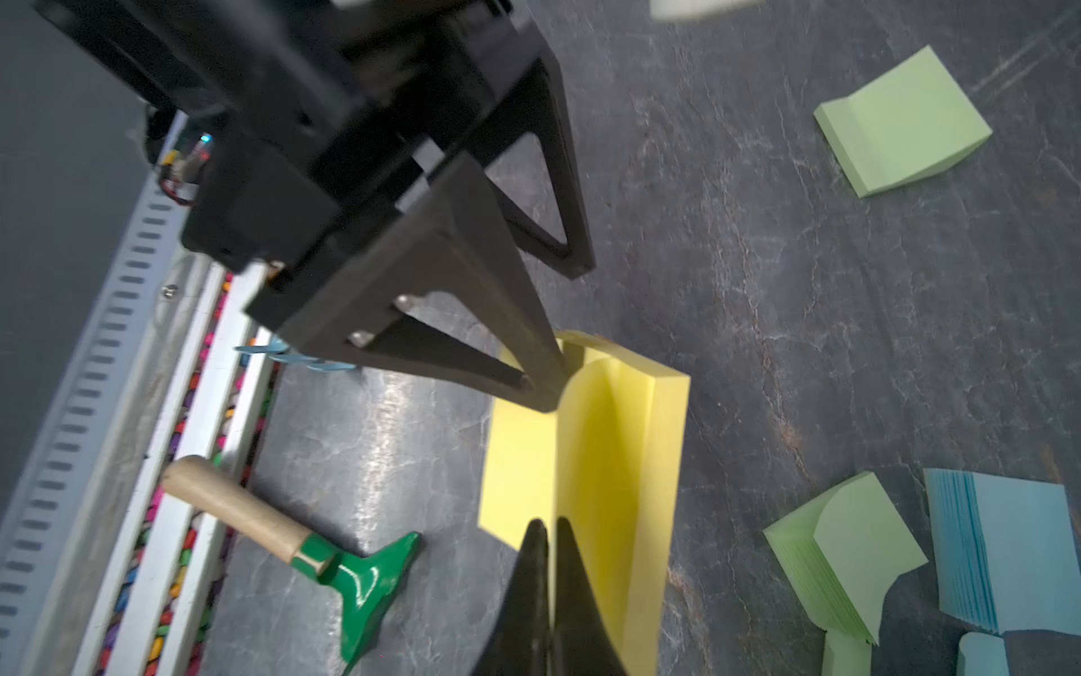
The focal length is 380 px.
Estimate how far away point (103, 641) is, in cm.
22.2
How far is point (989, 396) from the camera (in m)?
0.26
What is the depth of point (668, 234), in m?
0.28
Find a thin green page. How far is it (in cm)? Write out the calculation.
Location: (906, 128)
Edge pixels: (877, 78), (931, 175)
Size in the image = √((931 − 877)² + (175 − 78)²) = 111 px
Physical size ≈ 8.0 cm
Depth = focal length × physical size / size in the image = 380 × 8.0 / 111 = 27.4 cm
